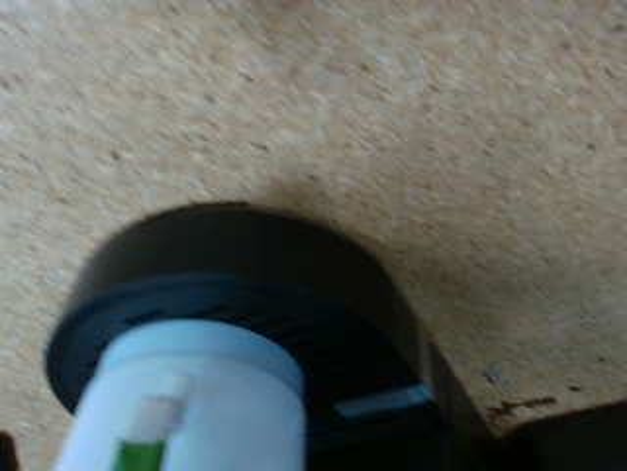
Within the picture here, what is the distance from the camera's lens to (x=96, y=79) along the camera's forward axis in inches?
6.06

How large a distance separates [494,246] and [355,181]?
52mm

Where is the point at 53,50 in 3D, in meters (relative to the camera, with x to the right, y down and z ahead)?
(-0.066, -0.045, 0.149)

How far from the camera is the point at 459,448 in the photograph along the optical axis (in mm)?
213

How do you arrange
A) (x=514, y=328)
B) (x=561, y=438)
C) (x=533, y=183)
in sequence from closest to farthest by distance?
(x=533, y=183)
(x=514, y=328)
(x=561, y=438)

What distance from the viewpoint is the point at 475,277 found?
20.2cm

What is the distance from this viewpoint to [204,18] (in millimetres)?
142

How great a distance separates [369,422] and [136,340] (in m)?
0.09

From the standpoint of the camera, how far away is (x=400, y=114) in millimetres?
159

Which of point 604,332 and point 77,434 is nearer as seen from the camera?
point 77,434

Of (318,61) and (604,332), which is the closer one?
(318,61)

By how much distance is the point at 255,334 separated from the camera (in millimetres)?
177

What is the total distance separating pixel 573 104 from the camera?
15.6 cm

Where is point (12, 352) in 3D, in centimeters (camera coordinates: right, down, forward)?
(-12.3, 4.7, 23.9)

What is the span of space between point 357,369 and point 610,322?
3.84 inches

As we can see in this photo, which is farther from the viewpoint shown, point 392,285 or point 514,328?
point 514,328

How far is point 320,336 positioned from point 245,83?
0.246 feet

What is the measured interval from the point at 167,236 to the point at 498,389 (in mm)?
154

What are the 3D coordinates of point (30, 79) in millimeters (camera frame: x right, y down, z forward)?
(-75, -40, 154)

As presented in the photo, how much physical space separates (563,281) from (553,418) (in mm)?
90

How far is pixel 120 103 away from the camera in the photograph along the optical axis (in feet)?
0.52

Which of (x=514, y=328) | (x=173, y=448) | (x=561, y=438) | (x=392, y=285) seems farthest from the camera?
(x=561, y=438)

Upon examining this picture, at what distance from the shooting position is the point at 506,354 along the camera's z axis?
23.3 cm
